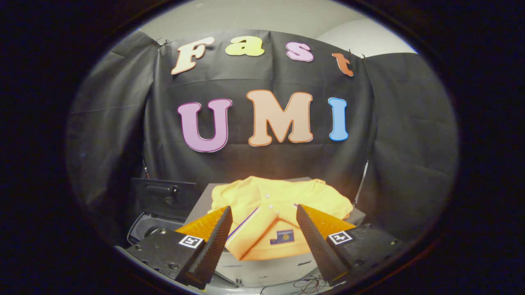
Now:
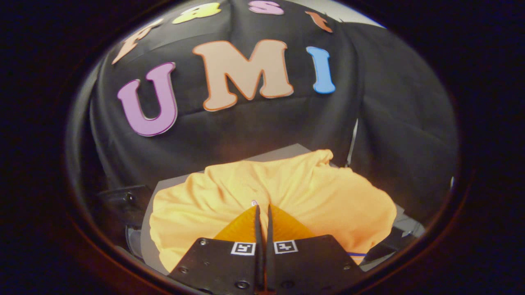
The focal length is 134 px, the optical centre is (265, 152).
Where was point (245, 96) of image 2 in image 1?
[278, 139]
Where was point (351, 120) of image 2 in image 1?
[360, 165]
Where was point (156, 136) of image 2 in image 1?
[204, 153]
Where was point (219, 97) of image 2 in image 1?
[260, 137]
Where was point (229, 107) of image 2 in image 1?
[265, 145]
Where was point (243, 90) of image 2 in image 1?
[277, 134]
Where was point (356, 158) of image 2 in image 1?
[362, 199]
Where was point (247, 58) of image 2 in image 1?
[283, 109]
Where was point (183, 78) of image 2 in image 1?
[237, 115]
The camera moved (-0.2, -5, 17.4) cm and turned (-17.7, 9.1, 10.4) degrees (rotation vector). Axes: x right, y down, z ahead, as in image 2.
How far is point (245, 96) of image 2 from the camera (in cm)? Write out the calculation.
In image 1: (278, 139)
Lens distortion: too large to triangulate
Depth ≈ 43.2 cm
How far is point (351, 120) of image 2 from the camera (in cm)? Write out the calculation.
In image 1: (360, 165)
Lens distortion: too large to triangulate
Depth ≈ 71.6 cm
